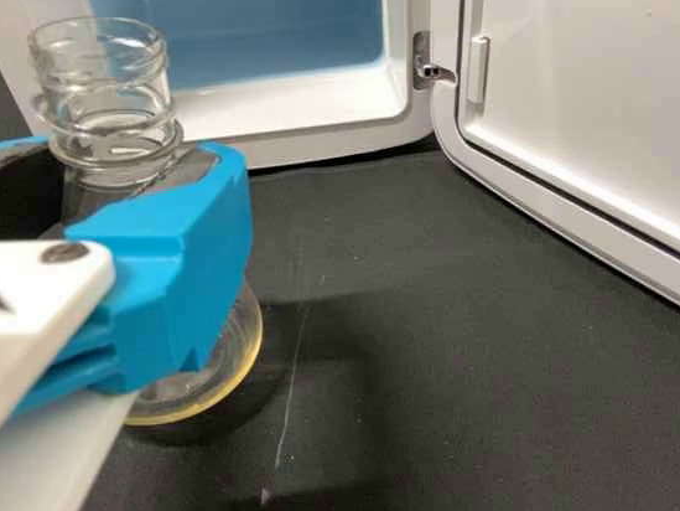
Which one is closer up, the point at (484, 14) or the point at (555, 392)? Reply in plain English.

The point at (555, 392) is closer to the camera.

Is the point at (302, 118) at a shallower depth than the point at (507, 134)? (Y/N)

N

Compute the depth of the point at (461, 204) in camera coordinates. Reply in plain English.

Looks like 31.5 centimeters.

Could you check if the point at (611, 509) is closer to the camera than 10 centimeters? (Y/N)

N

